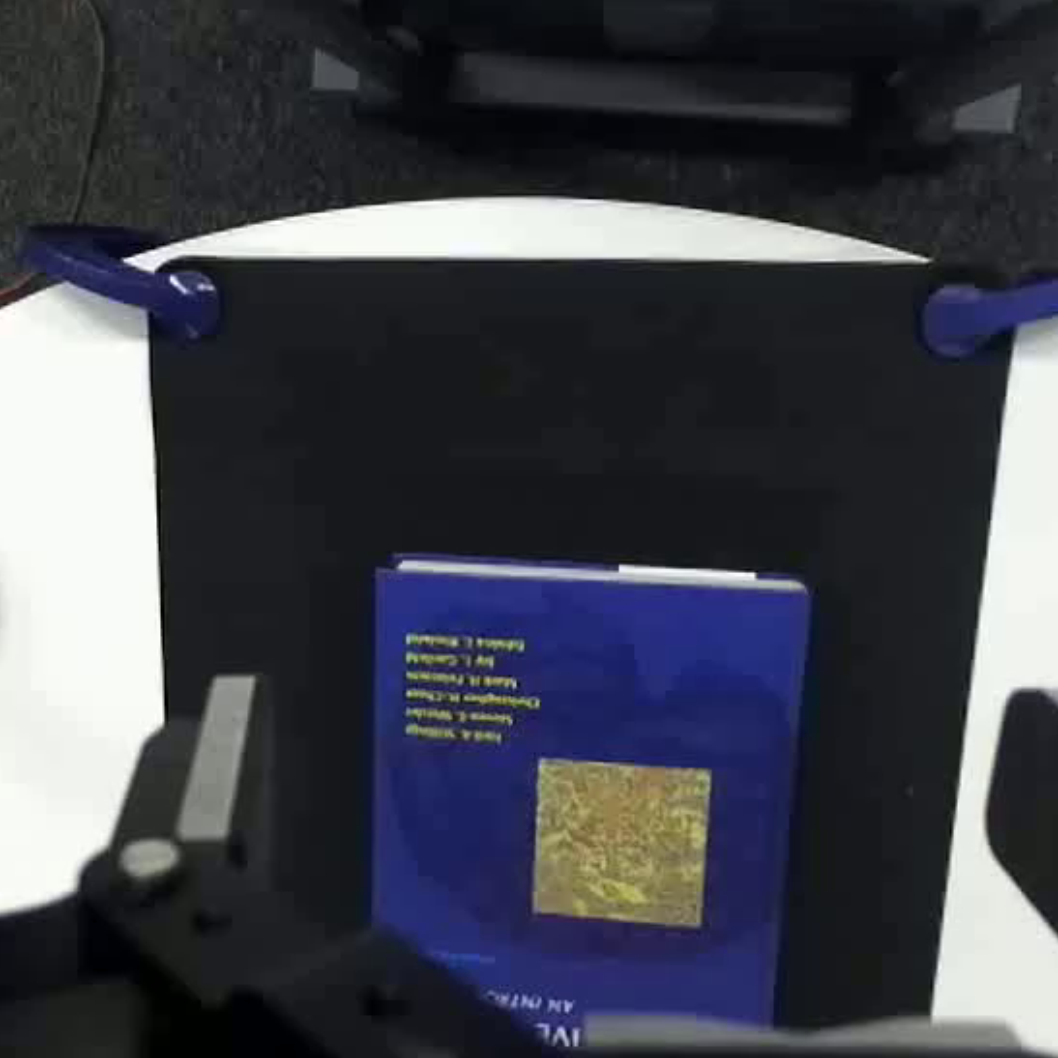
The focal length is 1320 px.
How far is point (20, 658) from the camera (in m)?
0.66
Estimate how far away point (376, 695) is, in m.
0.59
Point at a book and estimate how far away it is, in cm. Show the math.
Position in the image: (588, 685)
Endpoints: (372, 794), (789, 816)
Apparent size = sqrt((789 - 372)**2 + (816 - 794)**2) = 418 px
True size ~ 18.1 cm
Depth = focal length * true size / apparent size = 1320 * 18.1 / 418 = 57.2 cm
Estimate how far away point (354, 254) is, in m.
0.58
